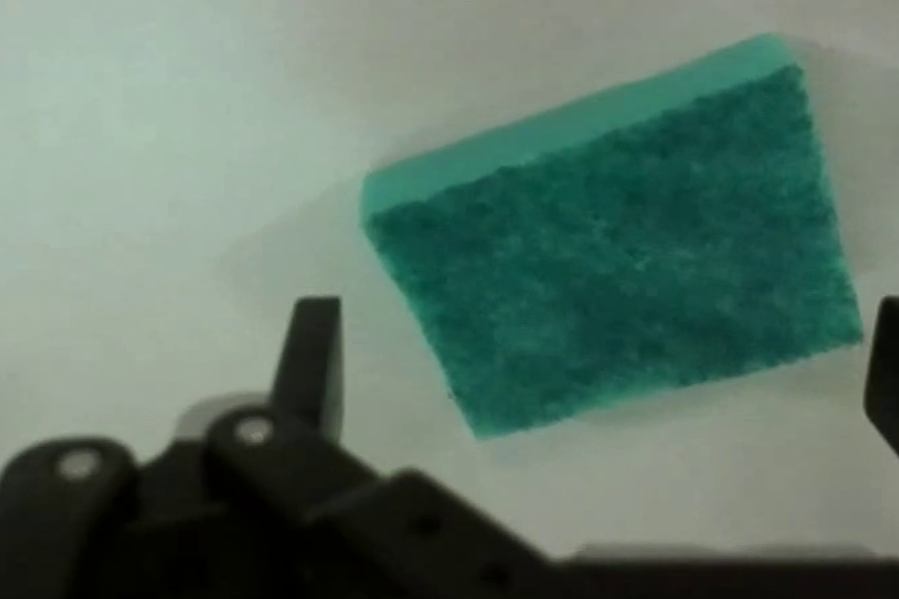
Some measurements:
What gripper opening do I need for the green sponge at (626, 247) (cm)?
8.2 cm
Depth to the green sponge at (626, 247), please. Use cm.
18.7 cm
